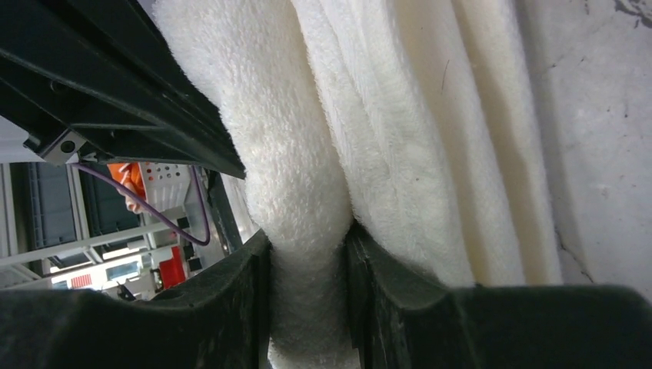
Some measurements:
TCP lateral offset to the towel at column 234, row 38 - Left by 2.3 centimeters.
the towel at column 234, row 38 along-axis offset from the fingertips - 2.4 centimeters.
